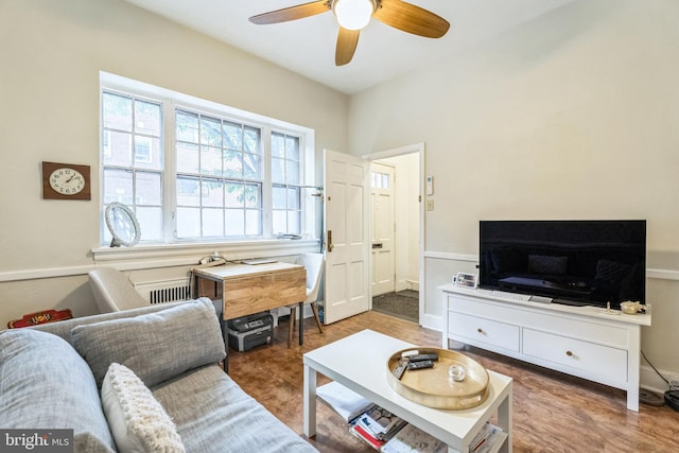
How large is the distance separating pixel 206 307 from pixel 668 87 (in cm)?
329

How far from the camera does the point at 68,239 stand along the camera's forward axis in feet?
7.16

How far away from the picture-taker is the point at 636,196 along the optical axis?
2.18 metres

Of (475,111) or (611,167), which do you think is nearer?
(611,167)

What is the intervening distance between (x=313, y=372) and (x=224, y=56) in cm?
296

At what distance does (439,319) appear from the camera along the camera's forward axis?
10.6 ft

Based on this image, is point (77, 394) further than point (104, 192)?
No

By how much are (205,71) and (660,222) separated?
3839 millimetres

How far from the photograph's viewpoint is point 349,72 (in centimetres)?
354

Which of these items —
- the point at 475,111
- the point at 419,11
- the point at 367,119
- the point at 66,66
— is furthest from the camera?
the point at 367,119

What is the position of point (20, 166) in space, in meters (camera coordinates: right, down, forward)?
(-2.11, -0.40, 2.01)

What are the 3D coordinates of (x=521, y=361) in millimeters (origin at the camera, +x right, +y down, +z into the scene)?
(1524, 1128, 2537)

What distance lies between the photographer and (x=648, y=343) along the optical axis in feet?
7.07

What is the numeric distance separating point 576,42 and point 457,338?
8.57ft

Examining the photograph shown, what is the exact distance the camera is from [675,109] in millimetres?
2049

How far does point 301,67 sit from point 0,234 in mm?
2940

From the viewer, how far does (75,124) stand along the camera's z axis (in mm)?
2203

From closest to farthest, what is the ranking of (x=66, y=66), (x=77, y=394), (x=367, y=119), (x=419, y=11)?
(x=77, y=394) → (x=419, y=11) → (x=66, y=66) → (x=367, y=119)

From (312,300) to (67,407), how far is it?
8.19ft

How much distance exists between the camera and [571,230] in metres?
2.26

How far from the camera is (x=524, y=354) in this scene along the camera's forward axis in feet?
7.64

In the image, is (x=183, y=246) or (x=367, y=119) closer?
(x=183, y=246)

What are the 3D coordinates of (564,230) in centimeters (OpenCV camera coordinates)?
(170, 3, 229)
